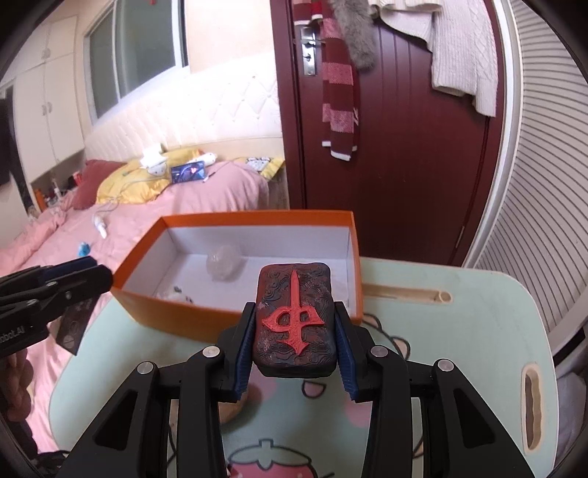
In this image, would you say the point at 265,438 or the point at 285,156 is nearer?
the point at 265,438

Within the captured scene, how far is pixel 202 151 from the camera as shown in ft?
3.006

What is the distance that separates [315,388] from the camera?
6.32 inches

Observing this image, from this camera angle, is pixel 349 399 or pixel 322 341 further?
pixel 349 399

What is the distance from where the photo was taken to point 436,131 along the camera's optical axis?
56.7 centimetres

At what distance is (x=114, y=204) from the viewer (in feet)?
2.554

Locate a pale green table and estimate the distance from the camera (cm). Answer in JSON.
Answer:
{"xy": [478, 331], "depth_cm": 16.9}

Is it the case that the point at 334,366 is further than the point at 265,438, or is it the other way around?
the point at 265,438

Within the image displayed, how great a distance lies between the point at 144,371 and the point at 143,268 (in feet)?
0.705

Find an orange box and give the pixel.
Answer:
[235,316]

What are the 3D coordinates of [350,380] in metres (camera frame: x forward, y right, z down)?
(0.071, 0.020, 0.047)

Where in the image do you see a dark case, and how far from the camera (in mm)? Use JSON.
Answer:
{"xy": [294, 316], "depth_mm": 99}

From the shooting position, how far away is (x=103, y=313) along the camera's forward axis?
229 mm

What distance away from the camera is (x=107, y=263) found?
17.48 inches

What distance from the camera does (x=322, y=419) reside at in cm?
13.8

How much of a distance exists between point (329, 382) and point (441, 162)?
2.587ft

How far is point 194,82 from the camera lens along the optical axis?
2.302 feet

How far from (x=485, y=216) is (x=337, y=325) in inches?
35.59

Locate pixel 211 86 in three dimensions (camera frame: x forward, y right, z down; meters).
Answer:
(0.702, -0.338, -0.670)

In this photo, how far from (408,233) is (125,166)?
4.753 feet
